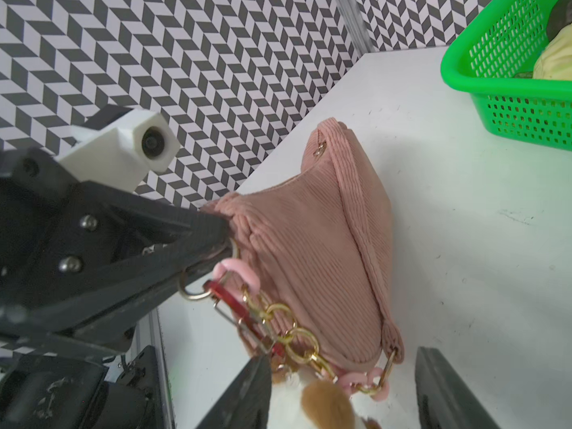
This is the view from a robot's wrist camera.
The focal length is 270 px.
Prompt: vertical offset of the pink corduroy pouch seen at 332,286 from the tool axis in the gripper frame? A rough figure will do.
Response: In the gripper frame, the vertical correction needed to align with the pink corduroy pouch seen at 332,286 is 0.03 m down.

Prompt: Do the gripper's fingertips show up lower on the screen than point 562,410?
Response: No.

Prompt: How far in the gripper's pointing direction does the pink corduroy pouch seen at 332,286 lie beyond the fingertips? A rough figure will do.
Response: Along the tool axis, the pink corduroy pouch seen at 332,286 sits beyond the tool tip by 0.07 m.

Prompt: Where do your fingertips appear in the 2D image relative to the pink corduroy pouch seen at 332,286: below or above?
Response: The fingertips appear below the pink corduroy pouch seen at 332,286 in the 2D image.

